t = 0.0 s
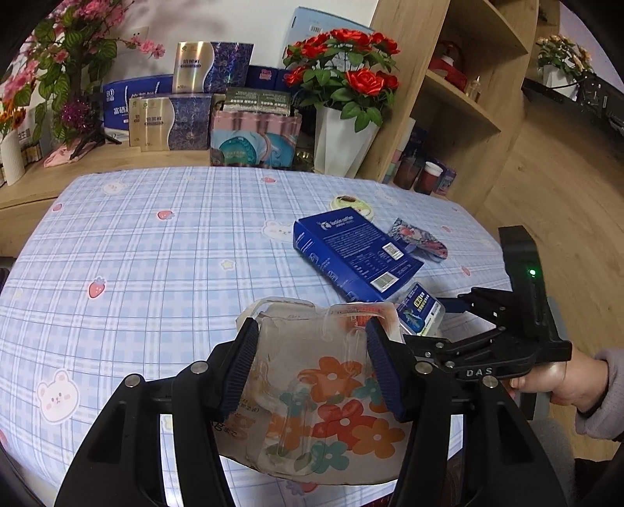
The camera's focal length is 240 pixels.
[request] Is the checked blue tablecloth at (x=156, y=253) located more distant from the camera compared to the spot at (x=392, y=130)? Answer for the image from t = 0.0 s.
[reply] No.
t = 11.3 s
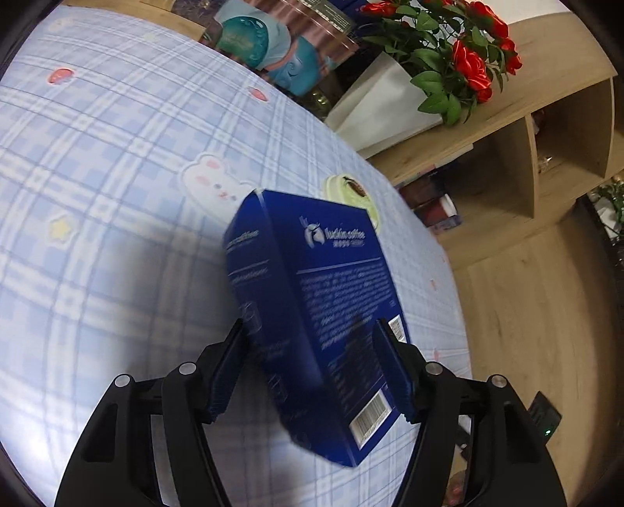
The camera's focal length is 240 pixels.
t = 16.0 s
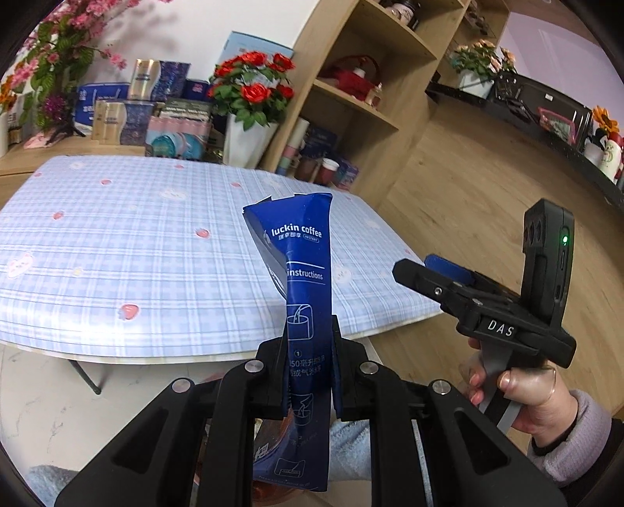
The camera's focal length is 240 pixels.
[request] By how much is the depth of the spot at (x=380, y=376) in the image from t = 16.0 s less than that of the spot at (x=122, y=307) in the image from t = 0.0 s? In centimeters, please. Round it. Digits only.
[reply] 13
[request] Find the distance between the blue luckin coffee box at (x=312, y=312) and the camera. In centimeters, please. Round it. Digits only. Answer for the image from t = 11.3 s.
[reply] 11
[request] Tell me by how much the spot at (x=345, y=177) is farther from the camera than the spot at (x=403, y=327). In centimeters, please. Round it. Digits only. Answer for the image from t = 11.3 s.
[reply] 8
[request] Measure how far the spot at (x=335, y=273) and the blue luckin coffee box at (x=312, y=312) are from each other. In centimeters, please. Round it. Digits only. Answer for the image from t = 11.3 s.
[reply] 3
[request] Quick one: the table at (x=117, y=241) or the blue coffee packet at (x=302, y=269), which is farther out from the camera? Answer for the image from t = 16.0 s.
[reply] table
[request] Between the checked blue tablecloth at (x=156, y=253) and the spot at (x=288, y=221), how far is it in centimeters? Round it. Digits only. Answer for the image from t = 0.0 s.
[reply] 21
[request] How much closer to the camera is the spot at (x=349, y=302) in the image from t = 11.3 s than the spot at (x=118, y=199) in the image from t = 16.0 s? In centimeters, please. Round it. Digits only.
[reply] 24
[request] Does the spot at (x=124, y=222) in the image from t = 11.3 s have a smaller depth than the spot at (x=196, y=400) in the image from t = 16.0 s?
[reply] No.
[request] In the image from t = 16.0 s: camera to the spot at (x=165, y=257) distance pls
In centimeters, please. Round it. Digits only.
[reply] 33
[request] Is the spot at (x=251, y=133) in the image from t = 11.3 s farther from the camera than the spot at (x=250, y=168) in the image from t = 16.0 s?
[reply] No.
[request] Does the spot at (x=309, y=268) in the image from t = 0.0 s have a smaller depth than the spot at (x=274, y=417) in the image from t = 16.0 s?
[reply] No.
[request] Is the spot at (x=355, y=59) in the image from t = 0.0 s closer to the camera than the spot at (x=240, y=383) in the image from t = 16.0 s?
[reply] No.
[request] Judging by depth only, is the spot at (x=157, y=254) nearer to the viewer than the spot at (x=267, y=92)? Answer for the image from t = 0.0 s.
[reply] Yes.
